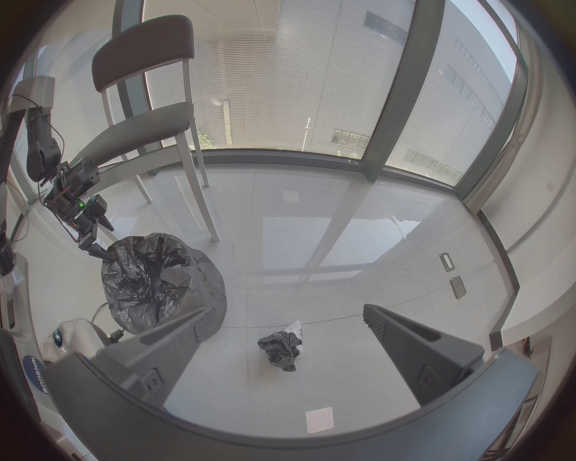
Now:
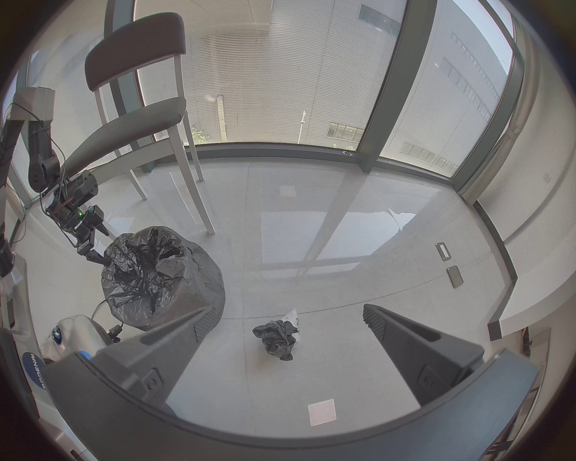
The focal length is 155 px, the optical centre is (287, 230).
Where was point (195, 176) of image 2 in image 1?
[201, 181]
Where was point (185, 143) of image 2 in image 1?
[192, 148]
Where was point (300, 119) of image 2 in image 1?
[305, 125]
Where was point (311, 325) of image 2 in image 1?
[314, 336]
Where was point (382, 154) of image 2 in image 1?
[387, 163]
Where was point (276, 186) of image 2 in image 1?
[281, 193]
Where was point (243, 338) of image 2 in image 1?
[246, 347]
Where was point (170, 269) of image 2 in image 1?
[175, 277]
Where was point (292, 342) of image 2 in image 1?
[296, 354]
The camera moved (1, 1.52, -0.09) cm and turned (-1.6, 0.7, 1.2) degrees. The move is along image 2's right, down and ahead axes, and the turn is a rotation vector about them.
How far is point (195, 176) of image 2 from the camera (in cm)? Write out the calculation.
Match in image 1: (201, 181)
Lens distortion: too large to triangulate
Estimated depth ≈ 78.3 cm
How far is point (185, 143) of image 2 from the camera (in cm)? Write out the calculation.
Match in image 1: (192, 148)
Lens distortion: too large to triangulate
Estimated depth ≈ 83.0 cm
